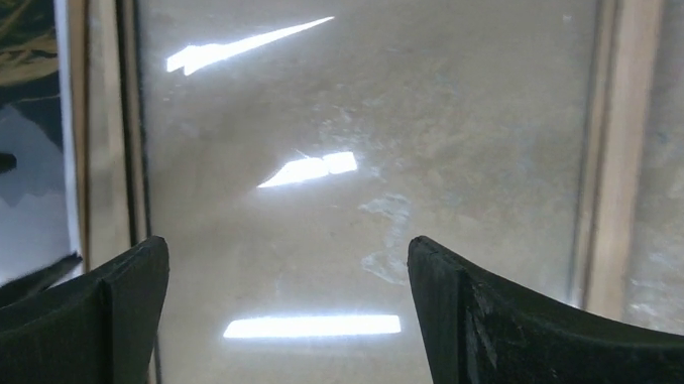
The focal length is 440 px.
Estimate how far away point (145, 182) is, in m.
0.353
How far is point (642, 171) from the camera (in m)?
0.217
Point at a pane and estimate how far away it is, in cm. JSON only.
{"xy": [365, 97], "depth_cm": 26.8}
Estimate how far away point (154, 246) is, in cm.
13.4
